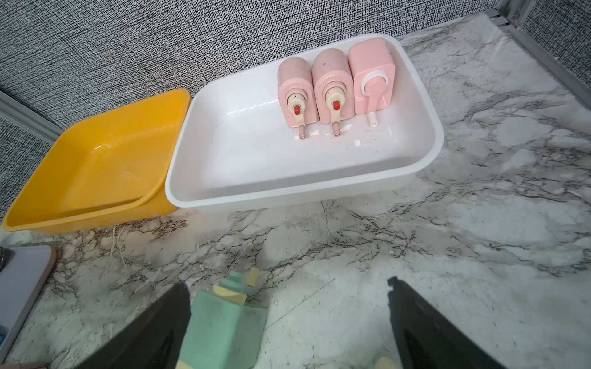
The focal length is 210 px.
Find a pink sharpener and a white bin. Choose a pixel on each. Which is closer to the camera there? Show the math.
Pink sharpener: pixel (370, 58), depth ≈ 28.4 cm
White bin: pixel (243, 164), depth ≈ 36.8 cm
Compare the depths: 28.4 < 36.8
Answer: pink sharpener
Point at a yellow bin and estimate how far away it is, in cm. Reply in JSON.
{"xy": [95, 183], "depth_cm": 46.8}
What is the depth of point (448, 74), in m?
0.341
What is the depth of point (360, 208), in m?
0.275
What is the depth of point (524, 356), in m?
0.174
